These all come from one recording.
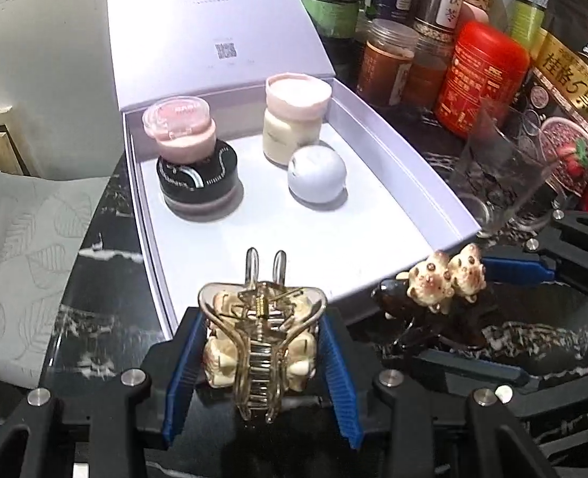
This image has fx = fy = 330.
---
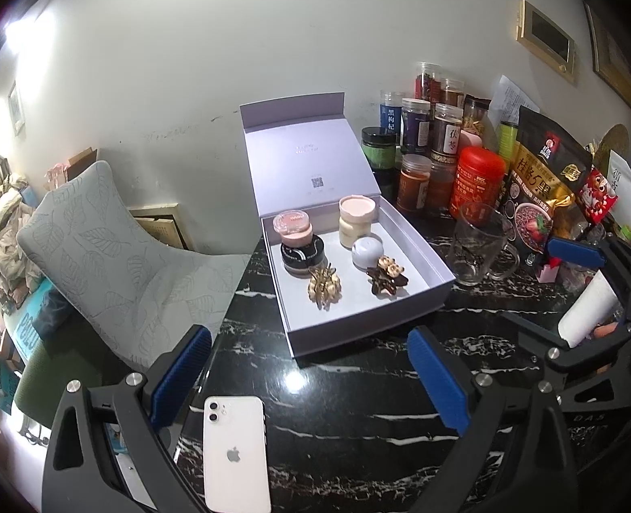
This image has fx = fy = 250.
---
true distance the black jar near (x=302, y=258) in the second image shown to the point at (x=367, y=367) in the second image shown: 18 centimeters
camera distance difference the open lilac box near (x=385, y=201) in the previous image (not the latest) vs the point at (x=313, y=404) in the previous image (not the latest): 11 centimeters
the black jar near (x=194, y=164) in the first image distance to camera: 25 centimeters
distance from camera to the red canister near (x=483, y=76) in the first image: 32 centimeters
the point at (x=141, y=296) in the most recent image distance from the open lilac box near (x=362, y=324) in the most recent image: 72 centimeters
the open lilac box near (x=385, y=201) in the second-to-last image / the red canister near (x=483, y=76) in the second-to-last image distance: 22 centimeters
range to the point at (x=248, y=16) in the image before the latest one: 29 centimeters
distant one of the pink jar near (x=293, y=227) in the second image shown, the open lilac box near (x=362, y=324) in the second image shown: The pink jar
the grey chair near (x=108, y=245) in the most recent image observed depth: 58 centimeters
